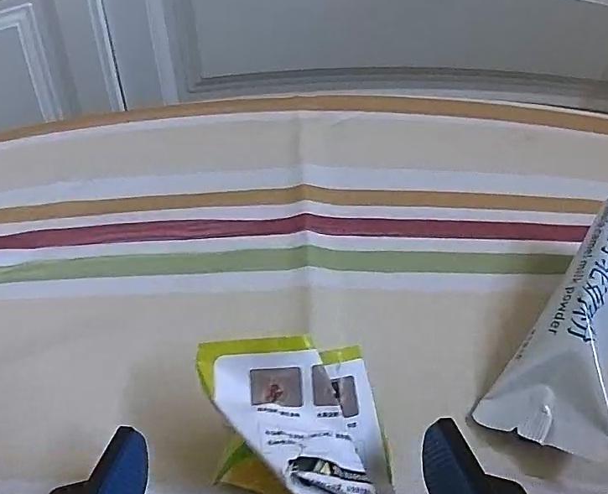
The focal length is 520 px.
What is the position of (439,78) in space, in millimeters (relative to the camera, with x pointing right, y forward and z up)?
(169, 603, 212)

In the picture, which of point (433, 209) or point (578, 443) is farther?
point (433, 209)

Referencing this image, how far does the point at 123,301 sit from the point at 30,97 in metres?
0.492

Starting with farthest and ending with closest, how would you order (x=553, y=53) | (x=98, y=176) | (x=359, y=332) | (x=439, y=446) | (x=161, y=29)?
(x=553, y=53), (x=161, y=29), (x=98, y=176), (x=359, y=332), (x=439, y=446)

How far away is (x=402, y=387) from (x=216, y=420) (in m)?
0.056

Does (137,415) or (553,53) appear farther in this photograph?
(553,53)

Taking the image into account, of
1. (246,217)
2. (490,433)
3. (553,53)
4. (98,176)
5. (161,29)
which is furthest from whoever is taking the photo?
(553,53)

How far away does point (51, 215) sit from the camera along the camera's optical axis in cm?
21.8

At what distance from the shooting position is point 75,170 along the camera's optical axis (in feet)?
0.806

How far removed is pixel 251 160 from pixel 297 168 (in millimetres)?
23

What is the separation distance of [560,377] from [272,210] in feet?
0.427

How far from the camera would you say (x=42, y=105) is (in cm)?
54.9

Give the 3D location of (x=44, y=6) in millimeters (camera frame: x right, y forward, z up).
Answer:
(-278, 470, 273)

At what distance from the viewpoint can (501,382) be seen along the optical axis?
0.465 ft

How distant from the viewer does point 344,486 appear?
102 mm

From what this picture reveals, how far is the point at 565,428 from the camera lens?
0.123m

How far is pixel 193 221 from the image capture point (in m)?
0.209

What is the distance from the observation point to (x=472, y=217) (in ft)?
0.687

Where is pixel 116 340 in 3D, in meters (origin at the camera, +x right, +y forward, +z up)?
(-0.063, 0.162, -0.030)

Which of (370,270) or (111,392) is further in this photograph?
(370,270)

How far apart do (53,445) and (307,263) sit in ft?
0.354

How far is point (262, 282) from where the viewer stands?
182 millimetres

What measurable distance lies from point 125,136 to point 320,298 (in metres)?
0.161
